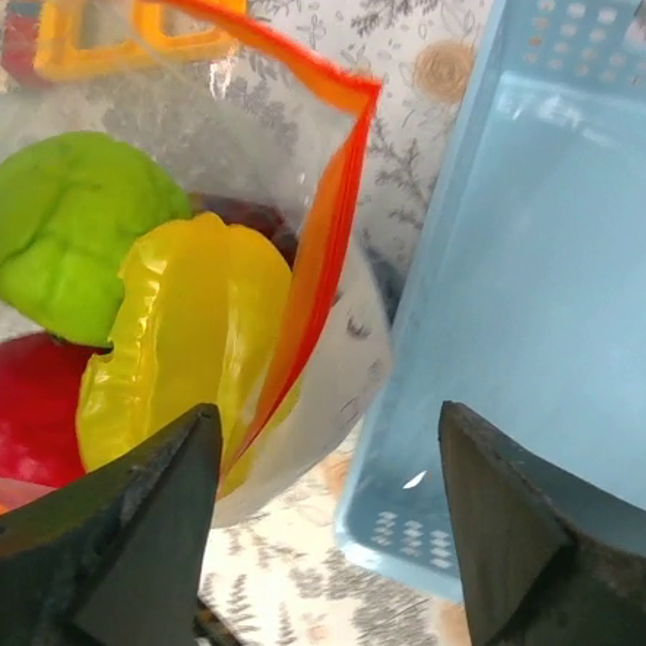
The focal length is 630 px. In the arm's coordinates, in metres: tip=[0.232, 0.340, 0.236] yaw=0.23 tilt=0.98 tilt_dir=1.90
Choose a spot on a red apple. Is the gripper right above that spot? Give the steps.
Red apple: pixel (5, 409)
Where the gripper would land: (380, 408)
Offset right in the picture ≈ -0.112 m
Offset up in the picture ≈ 0.001 m
Picture right, in the arm's axes = (cos(yaw), sin(yaw)) = (cos(0.23), sin(0.23)) = (0.974, 0.228)
Picture up, in the arm's axes = (-sin(yaw), cos(yaw)) = (-0.228, 0.974)
Move = offset right × picture right + offset up × picture up = -0.112 × (0.974, 0.228) + 0.001 × (-0.228, 0.974) = (-0.109, -0.025) m
New position = tip + move = (0.232, 0.340) + (-0.109, -0.025) = (0.123, 0.315) m
Distance to move = √((-0.109)² + (-0.025)²) = 0.112 m
Lined up (within 0.02 m)? 0.112 ≥ 0.02, so no
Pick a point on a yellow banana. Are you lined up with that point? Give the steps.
Yellow banana: pixel (190, 332)
Where the gripper would land: (380, 408)
Offset right in the picture ≈ -0.041 m
Offset up in the picture ≈ 0.023 m
Picture right, in the arm's axes = (cos(yaw), sin(yaw)) = (cos(0.23), sin(0.23)) = (0.974, 0.228)
Picture up, in the arm's axes = (-sin(yaw), cos(yaw)) = (-0.228, 0.974)
Move = offset right × picture right + offset up × picture up = -0.041 × (0.974, 0.228) + 0.023 × (-0.228, 0.974) = (-0.045, 0.013) m
New position = tip + move = (0.232, 0.340) + (-0.045, 0.013) = (0.187, 0.353) m
Distance to move = √((-0.045)² + 0.013²) = 0.047 m
Lined up (within 0.02 m)? 0.047 ≥ 0.02, so no
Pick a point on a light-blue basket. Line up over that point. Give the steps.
Light-blue basket: pixel (642, 243)
Where the gripper would land: (380, 408)
Offset right in the picture ≈ 0.145 m
Offset up in the picture ≈ 0.093 m
Picture right, in the arm's axes = (cos(yaw), sin(yaw)) = (cos(0.23), sin(0.23)) = (0.974, 0.228)
Picture up, in the arm's axes = (-sin(yaw), cos(yaw)) = (-0.228, 0.974)
Move = offset right × picture right + offset up × picture up = 0.145 × (0.974, 0.228) + 0.093 × (-0.228, 0.974) = (0.120, 0.124) m
New position = tip + move = (0.232, 0.340) + (0.120, 0.124) = (0.352, 0.464) m
Distance to move = √(0.120² + 0.124²) = 0.173 m
Lined up already (within 0.02 m)? 0.173 ≥ 0.02, so no
